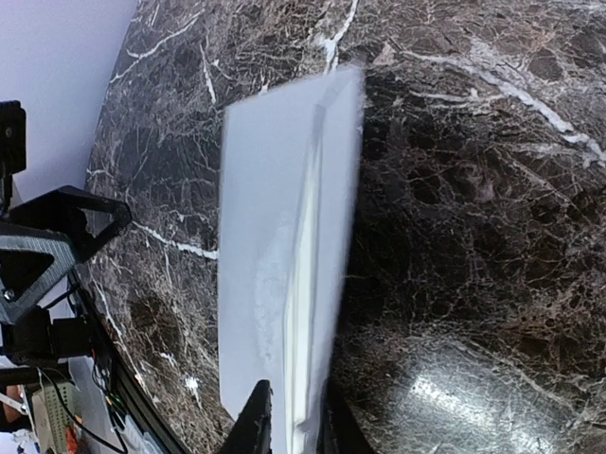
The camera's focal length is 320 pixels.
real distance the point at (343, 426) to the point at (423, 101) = 14.3 centimetres
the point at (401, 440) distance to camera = 13.8 centimetres
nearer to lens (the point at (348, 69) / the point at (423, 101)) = The point at (423, 101)
